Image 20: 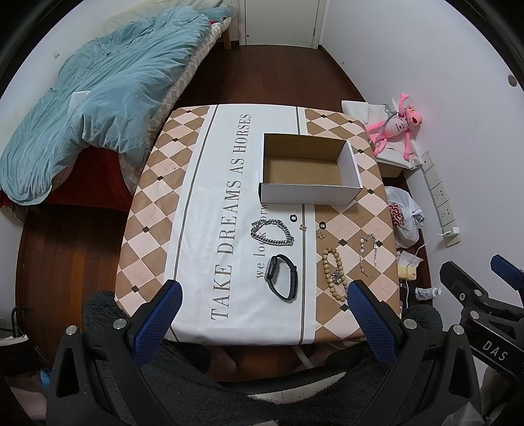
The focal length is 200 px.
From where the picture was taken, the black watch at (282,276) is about three hundred thirty millimetres away.
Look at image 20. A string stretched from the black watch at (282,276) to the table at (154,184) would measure three hundred thirty millimetres.
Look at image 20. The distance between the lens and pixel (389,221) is three hundred seventy-one millimetres.
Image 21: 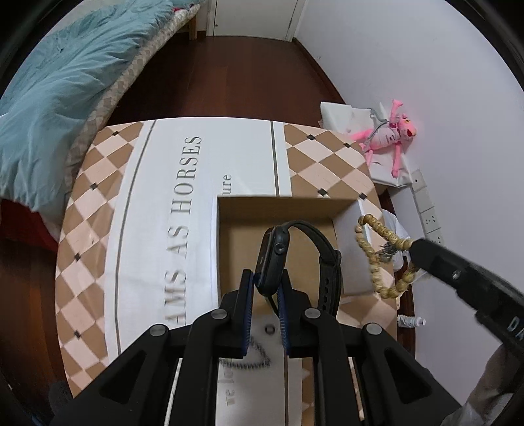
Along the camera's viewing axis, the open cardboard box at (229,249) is two hundred fifty-two millimetres out.
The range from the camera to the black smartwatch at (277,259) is one hundred millimetres.
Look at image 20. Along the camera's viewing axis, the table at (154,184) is three hundred ninety-two millimetres out.
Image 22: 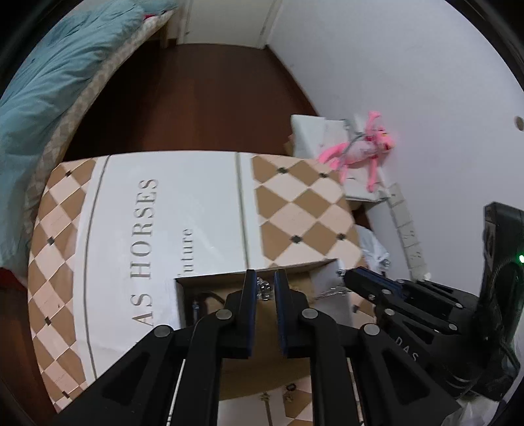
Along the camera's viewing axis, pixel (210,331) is sixty-four millimetres out.
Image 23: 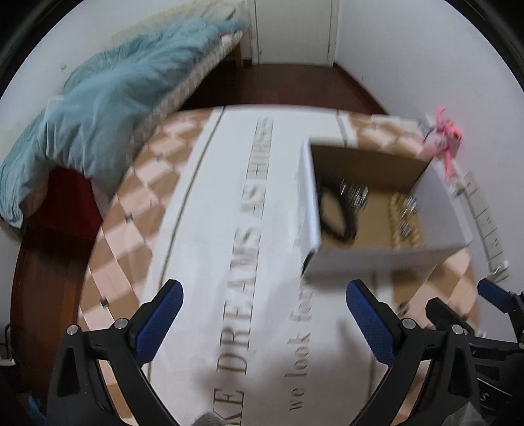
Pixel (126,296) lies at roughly one hundred eighty millimetres from the camera.
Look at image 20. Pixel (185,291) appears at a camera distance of three hundred thirteen millimetres.
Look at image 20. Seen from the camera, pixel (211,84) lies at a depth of one thousand two hundred sixty-two millimetres.
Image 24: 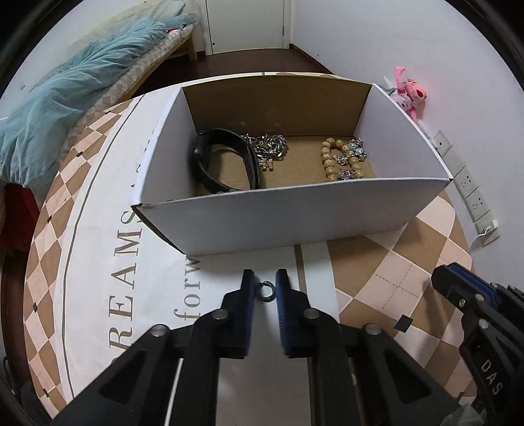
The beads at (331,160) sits one hundred sixty-five millimetres from the camera.
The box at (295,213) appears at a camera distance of ninety-six millimetres.
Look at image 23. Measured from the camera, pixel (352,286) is ninety-nine millimetres away.
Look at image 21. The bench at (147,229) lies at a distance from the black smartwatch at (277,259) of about two hundred sixteen millimetres.
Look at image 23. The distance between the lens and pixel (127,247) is two hundred eleven millimetres.
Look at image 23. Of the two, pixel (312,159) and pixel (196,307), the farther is pixel (312,159).
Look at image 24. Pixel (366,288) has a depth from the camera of one hundred twenty-four millimetres.
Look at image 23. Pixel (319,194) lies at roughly two hundred thirty-five millimetres from the camera.
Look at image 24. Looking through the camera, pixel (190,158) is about one hundred fifty-four millimetres away.
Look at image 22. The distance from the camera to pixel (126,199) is two hundred thirty-five millimetres.
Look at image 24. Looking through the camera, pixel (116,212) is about one hundred fifty-four millimetres away.
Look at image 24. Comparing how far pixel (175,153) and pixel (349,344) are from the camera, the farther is pixel (175,153).
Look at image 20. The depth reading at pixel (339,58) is one thousand three hundred seventeen millimetres.
